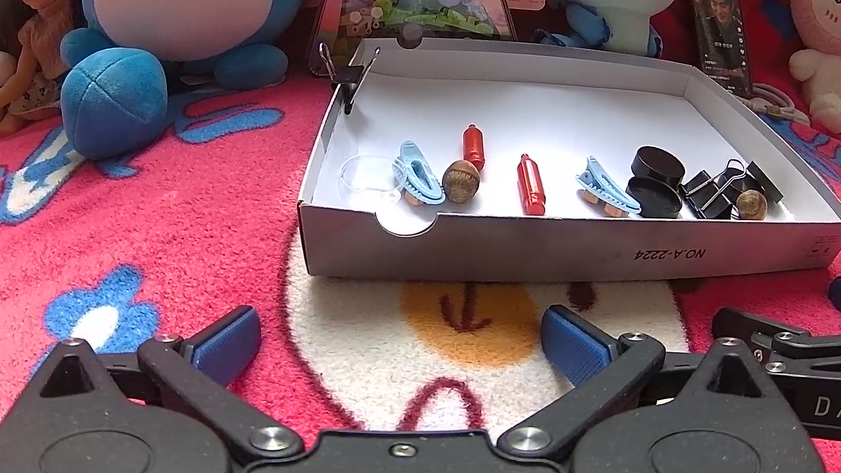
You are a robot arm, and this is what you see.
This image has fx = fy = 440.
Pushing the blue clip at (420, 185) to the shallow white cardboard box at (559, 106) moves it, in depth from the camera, farther
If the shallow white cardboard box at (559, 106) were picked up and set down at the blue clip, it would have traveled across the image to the left.
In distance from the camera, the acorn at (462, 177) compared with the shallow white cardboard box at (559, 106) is closer.
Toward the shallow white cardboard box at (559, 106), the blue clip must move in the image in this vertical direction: up.
